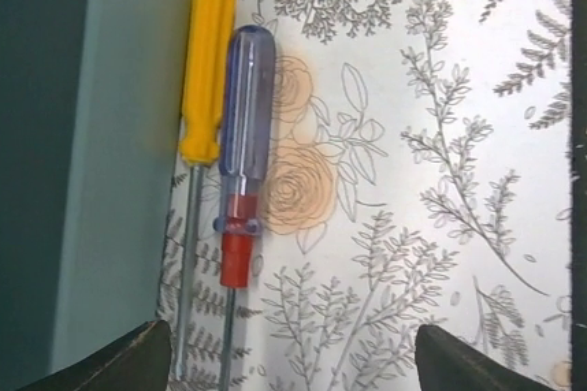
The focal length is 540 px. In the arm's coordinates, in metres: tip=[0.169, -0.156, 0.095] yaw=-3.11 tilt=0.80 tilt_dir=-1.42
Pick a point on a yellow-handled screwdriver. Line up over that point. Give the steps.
Yellow-handled screwdriver: at (212, 21)
Where the gripper would land: (317, 298)
Offset right in the picture ≈ -0.040 m
Offset up in the picture ≈ 0.110 m
Picture right, in the arm's axes = (cos(yaw), sin(yaw)) = (cos(-3.11), sin(-3.11)) = (-1.000, -0.032)
Picture up, in the arm's axes = (-sin(yaw), cos(yaw)) = (0.032, -1.000)
Move = offset right × picture right + offset up × picture up = -0.040 × (-1.000, -0.032) + 0.110 × (0.032, -1.000) = (0.044, -0.109) m
Target = tip + move = (0.169, -0.156) + (0.044, -0.109) = (0.213, -0.265) m
Length of the move = √(0.044² + (-0.109)²) = 0.118 m
Lined up already (within 0.02 m)? 0.118 ≥ 0.02, so no
